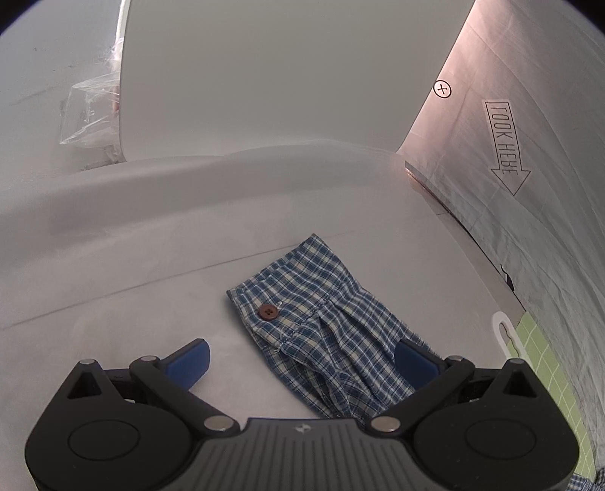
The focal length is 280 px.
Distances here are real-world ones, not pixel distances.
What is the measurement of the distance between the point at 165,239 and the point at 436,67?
39.3 centimetres

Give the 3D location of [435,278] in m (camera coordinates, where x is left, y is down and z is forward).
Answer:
(-0.142, 0.006, 0.276)

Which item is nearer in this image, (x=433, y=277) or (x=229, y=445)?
(x=229, y=445)

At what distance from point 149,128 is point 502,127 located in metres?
0.43

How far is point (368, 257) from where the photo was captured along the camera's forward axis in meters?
0.26

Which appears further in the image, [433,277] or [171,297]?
[433,277]

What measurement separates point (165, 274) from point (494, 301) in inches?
14.06

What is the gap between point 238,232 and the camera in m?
0.23

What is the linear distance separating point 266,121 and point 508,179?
0.34 metres

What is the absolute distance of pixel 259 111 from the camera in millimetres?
235

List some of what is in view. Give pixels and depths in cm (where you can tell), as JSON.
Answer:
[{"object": "brown button", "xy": [267, 312], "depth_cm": 18.6}, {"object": "clear plastic bag", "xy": [91, 113]}]

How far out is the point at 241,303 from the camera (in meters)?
0.18

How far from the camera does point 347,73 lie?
239mm

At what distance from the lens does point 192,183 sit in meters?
0.21

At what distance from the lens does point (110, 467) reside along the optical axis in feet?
0.12

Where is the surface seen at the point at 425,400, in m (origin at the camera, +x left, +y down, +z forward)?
(-0.034, 0.036, 0.068)

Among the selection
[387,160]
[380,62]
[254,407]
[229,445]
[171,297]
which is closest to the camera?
[229,445]

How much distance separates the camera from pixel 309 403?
0.16 metres
